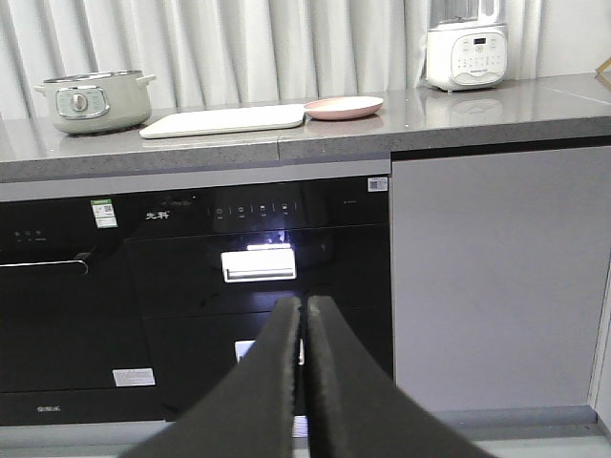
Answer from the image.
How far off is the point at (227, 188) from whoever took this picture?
About 1.00 metres.

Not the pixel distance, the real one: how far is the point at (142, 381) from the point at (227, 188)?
That's roughly 0.57 metres.

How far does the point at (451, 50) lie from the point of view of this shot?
Around 1.28 metres.

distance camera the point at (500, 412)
About 1.21 metres.

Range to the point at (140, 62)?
I'd say 1.53 metres.

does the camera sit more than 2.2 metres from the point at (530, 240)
No

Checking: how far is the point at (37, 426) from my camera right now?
Roughly 1.28 metres from the viewpoint.

